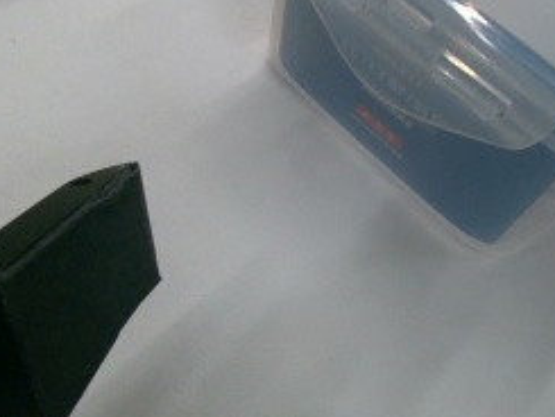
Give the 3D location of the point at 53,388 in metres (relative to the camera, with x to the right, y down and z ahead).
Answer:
(-0.030, 0.024, 0.071)

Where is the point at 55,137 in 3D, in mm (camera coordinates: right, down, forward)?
(-65, -21, 155)

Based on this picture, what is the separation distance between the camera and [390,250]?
148 mm

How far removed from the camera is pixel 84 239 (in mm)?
78

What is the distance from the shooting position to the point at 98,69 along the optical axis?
0.17 meters

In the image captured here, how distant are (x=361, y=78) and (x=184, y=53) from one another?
7.3 cm

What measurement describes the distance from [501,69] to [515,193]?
0.04 m

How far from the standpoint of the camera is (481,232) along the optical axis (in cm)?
14.8

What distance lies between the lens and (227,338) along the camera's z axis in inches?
5.08

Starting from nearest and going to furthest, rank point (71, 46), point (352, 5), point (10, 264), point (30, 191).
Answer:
point (10, 264)
point (352, 5)
point (30, 191)
point (71, 46)

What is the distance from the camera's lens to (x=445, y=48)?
109mm

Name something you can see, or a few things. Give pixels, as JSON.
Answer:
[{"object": "box", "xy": [544, 50]}]

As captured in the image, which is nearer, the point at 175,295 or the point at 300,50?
the point at 175,295

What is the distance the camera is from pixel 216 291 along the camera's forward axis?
5.34 inches

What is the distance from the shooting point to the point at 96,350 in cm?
8.1

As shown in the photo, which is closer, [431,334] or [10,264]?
[10,264]

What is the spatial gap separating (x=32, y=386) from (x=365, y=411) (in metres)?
0.08
